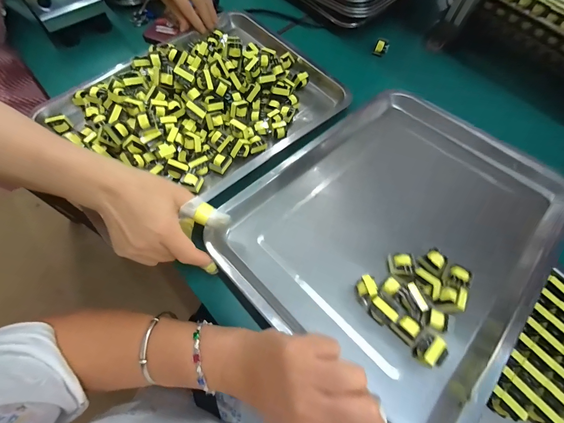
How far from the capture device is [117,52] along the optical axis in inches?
20.29

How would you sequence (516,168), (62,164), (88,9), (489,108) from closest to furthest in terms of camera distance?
(62,164), (516,168), (88,9), (489,108)

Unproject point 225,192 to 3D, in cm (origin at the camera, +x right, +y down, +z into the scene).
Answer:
(-6.7, -2.3, 31.0)

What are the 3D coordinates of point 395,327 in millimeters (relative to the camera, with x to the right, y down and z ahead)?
(104, 106, 241)

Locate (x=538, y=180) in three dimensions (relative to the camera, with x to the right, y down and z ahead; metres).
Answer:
(0.331, -0.039, 0.338)

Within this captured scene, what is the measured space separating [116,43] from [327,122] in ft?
1.48

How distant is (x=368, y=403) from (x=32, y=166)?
12.17 inches

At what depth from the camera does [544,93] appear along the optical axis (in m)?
0.51

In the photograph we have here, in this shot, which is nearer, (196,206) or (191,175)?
(196,206)

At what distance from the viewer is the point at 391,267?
0.28m

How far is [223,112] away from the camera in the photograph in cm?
36.2

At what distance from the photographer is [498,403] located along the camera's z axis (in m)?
0.25

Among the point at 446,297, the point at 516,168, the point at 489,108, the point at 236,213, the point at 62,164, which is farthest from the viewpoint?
the point at 489,108

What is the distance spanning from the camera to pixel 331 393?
0.576ft

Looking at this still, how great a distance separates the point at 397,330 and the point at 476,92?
0.52 m

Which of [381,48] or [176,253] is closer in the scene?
[176,253]

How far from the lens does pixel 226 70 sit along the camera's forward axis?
1.176 ft

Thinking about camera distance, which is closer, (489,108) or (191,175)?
(191,175)

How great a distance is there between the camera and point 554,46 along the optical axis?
0.45 m

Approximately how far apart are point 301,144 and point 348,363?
261 mm

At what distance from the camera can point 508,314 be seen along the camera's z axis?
24.5 centimetres

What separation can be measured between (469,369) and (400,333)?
0.195 feet

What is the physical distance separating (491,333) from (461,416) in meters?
0.08
